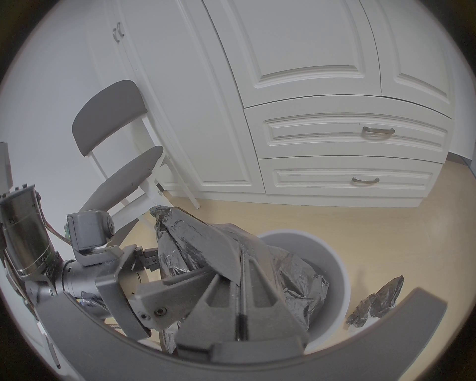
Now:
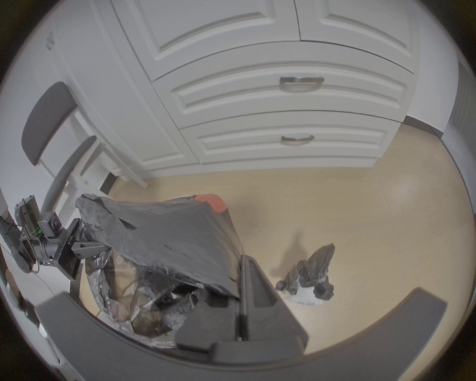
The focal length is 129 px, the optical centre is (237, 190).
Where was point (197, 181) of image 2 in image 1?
[257, 210]
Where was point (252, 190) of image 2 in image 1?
[317, 226]
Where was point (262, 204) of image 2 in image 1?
[327, 241]
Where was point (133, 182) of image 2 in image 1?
[182, 199]
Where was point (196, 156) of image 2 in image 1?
[264, 187]
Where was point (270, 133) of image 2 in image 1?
[344, 173]
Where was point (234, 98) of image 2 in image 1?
[321, 139]
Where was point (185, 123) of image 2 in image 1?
[266, 154]
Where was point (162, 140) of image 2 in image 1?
[235, 165]
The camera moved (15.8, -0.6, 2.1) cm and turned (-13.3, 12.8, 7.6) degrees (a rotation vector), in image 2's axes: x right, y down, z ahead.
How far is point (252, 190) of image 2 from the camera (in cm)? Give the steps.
In image 1: (317, 226)
Lens distortion: too large to triangulate
Depth by eye ≈ 51.7 cm
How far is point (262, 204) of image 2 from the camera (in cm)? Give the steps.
In image 1: (327, 241)
Lens distortion: too large to triangulate
Depth by eye ≈ 47.4 cm
